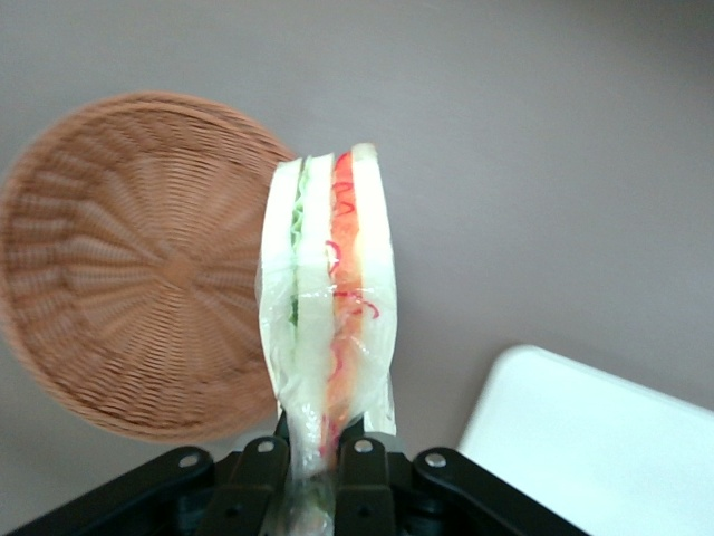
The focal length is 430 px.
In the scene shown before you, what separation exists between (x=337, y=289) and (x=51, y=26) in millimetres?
427

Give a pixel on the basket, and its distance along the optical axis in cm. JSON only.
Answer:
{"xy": [134, 268], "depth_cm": 39.7}

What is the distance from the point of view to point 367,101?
39.7 centimetres

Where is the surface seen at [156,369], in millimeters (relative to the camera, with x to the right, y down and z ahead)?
(-193, 90, 410)

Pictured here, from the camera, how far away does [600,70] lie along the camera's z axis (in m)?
0.40

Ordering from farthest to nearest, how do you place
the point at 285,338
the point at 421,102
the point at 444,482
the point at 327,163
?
the point at 421,102 > the point at 327,163 > the point at 285,338 > the point at 444,482

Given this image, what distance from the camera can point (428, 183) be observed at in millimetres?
407

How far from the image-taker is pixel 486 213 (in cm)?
41.1

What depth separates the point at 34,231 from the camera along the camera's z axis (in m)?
0.37

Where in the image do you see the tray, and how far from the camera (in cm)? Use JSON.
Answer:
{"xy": [590, 448], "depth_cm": 43.9}

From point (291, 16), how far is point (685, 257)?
1.435 ft

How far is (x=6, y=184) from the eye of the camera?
34.5 centimetres

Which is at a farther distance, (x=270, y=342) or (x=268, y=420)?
(x=268, y=420)

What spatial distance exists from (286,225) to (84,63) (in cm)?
36.5

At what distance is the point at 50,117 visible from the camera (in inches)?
15.48

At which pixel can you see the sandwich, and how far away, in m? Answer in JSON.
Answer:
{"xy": [330, 302], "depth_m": 0.138}

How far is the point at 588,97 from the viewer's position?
0.40m

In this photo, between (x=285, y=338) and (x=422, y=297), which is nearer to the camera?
(x=285, y=338)

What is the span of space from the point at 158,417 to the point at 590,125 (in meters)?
0.48

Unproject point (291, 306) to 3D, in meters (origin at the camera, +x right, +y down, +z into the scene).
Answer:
(-0.022, 0.010, 0.139)
